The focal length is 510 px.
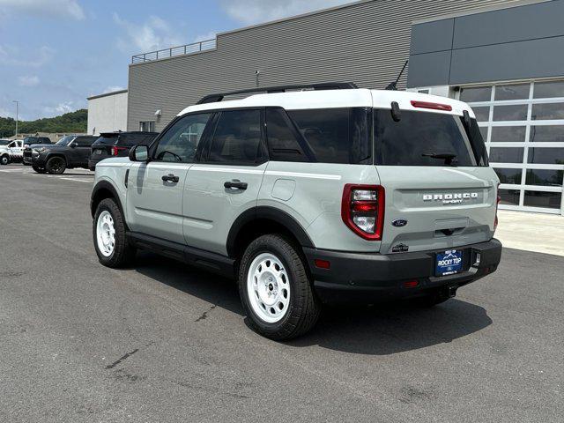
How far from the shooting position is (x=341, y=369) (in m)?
3.54

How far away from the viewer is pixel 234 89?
84.6 feet

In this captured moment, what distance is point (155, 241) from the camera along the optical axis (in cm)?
532

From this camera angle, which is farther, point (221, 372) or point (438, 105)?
point (438, 105)

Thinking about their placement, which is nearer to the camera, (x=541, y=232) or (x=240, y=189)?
(x=240, y=189)

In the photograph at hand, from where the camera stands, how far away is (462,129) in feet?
14.5

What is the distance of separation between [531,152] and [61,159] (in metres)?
20.5

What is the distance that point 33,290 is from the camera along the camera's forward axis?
518cm

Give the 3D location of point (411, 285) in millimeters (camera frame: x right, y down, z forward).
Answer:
(931, 527, 3680)

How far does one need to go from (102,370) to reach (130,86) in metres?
34.8

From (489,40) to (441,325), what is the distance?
1294cm

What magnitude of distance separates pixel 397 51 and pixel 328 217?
16.2 metres

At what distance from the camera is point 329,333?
13.9ft

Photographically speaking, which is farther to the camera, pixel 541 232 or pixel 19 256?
pixel 541 232

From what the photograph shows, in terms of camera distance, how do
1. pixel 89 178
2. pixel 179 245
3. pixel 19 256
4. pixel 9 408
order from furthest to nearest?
1. pixel 89 178
2. pixel 19 256
3. pixel 179 245
4. pixel 9 408

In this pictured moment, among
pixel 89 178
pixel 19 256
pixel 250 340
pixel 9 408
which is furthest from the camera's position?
pixel 89 178

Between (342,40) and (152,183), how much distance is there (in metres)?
16.8

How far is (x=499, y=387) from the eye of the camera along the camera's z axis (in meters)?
3.36

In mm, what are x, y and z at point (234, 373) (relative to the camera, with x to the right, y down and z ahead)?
(-313, 1075, 3414)

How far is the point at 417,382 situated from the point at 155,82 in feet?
106

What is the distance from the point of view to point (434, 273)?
3785 millimetres

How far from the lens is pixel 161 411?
289 cm

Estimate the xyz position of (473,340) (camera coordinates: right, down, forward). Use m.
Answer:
(1.58, 1.06, 4.22)
